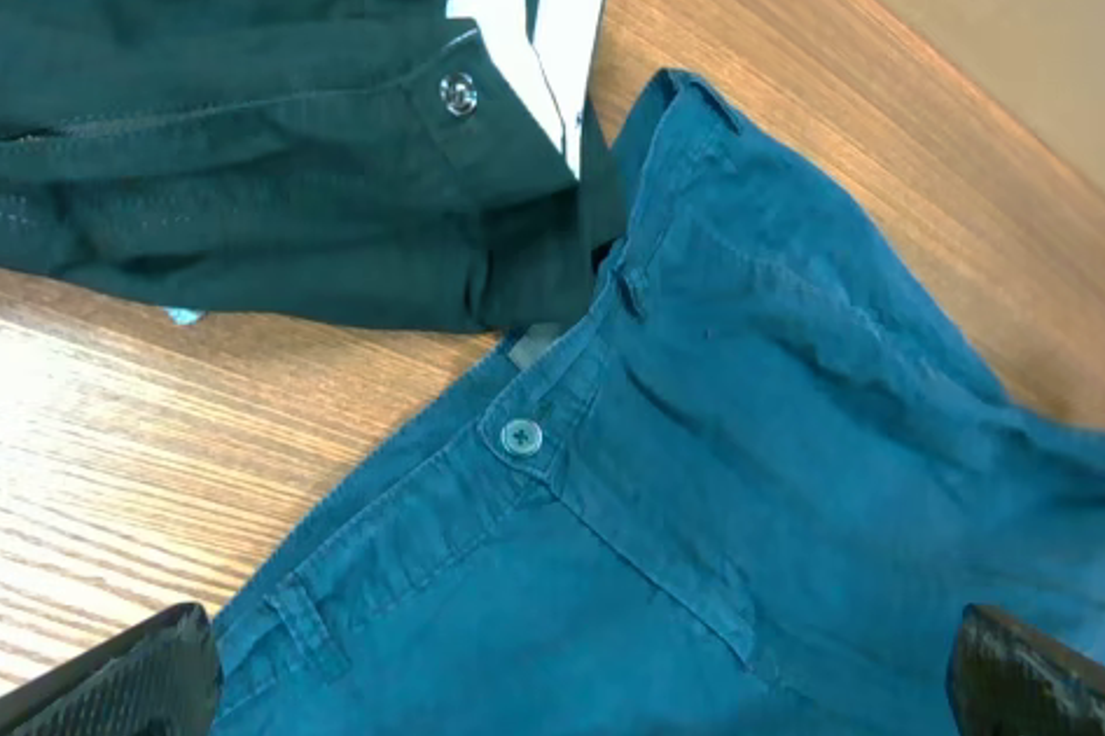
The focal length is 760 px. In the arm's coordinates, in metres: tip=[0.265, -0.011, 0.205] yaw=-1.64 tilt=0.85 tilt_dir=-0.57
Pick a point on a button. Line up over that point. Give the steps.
Button: at (519, 433)
Going straight down, the gripper lands at: (307, 596)
Gap right in the picture ≈ 0.083 m
Gap up in the picture ≈ 0.070 m
Picture right, in the arm's axes = (cos(yaw), sin(yaw)) = (cos(-1.64), sin(-1.64)) = (-0.069, -0.998)
Picture up, in the arm's axes = (-sin(yaw), cos(yaw)) = (0.998, -0.069)
Move = gap right × picture right + gap up × picture up = 0.083 × (-0.069, -0.998) + 0.070 × (0.998, -0.069) = (0.064, -0.088) m
Goal = tip + move = (0.265, -0.011) + (0.064, -0.088) = (0.329, -0.099) m
Length of the move = √(0.064² + (-0.088)²) = 0.109 m
Lined up already (within 0.02 m)? 0.109 ≥ 0.02, so no
